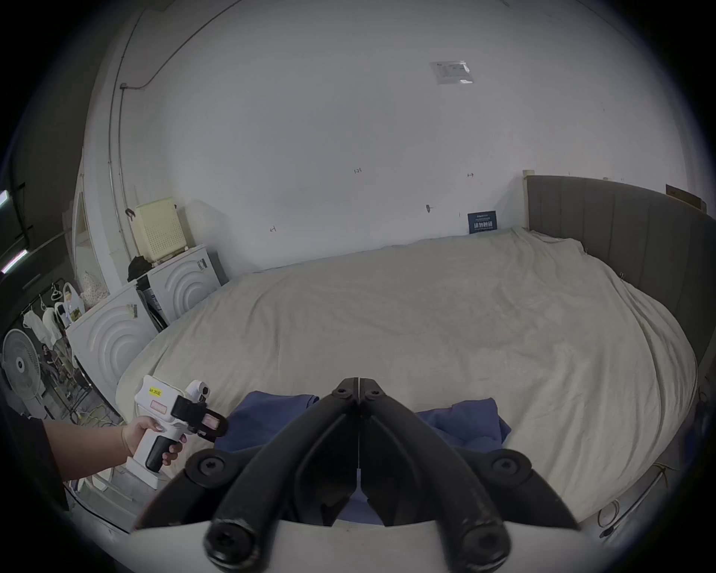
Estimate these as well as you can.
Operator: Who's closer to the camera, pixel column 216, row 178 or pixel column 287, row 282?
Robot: pixel column 287, row 282
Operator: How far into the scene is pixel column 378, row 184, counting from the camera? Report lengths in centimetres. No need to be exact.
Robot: Roughly 106 centimetres.
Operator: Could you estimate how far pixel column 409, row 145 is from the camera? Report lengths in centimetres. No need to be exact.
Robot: Pixel column 409, row 145 sits about 93 centimetres away.
